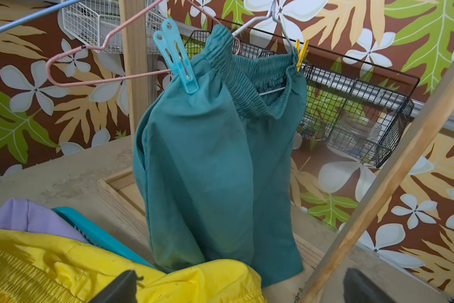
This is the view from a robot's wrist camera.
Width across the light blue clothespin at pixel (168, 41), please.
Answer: 21mm
